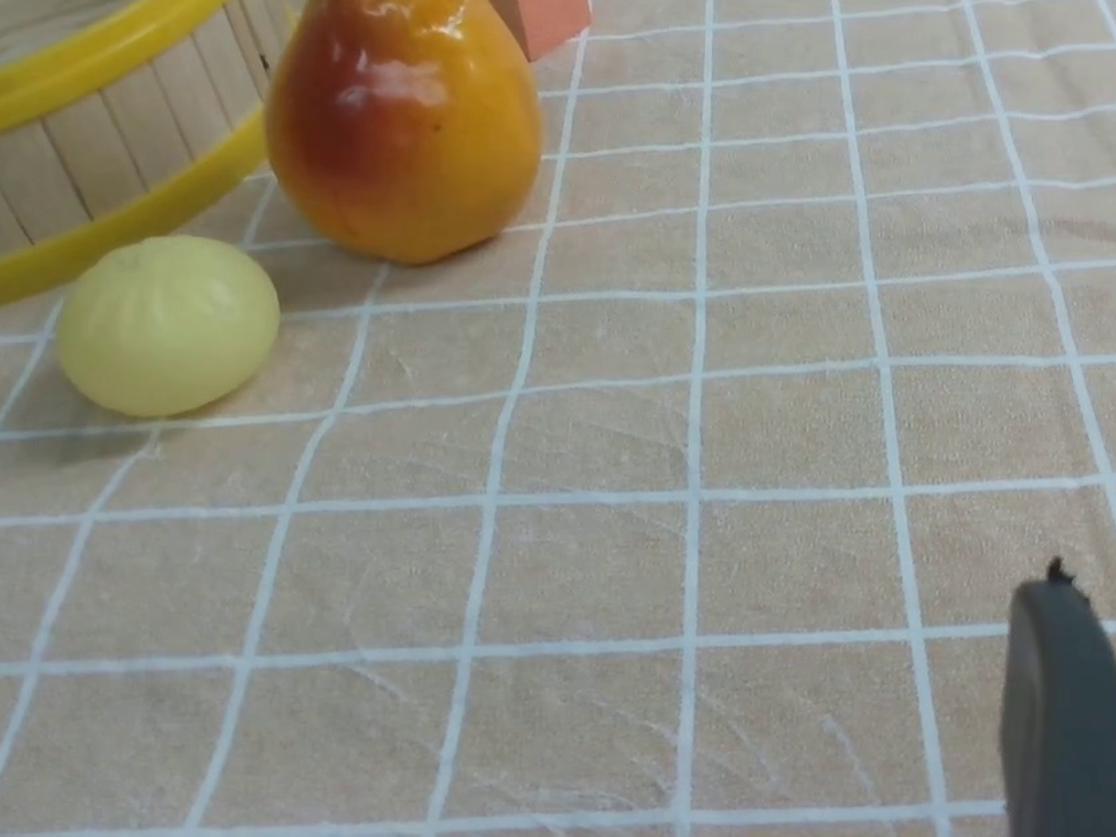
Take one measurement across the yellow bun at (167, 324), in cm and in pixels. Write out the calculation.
True size ≈ 4.7 cm
Edge pixels: (137, 243), (198, 409)
Apparent size = √((198 - 137)² + (409 - 243)²) = 177 px
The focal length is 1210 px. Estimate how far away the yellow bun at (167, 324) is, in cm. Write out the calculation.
Distance = focal length · true size / apparent size = 1210 · 4.7 / 177 = 32.1 cm
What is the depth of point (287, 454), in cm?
31.1
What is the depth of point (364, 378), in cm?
33.0
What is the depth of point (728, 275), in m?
0.345
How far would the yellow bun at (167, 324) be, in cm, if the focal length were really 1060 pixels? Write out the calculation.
Distance = focal length · true size / apparent size = 1060 · 4.7 / 177 = 28.1 cm
